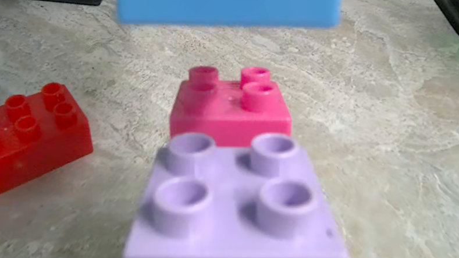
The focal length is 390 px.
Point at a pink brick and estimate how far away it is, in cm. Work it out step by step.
Pixel: (234, 111)
Endpoints: (174, 105), (287, 108)
Size in the image = sqrt((287 - 174)^2 + (108 - 105)^2) = 113 px
Real size: about 2.7 cm
Depth = focal length * real size / size in the image = 390 * 2.7 / 113 = 9.3 cm
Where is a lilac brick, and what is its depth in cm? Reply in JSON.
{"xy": [265, 215], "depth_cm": 5.6}
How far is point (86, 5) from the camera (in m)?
0.299
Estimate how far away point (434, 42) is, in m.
0.294
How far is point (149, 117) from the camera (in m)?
0.209
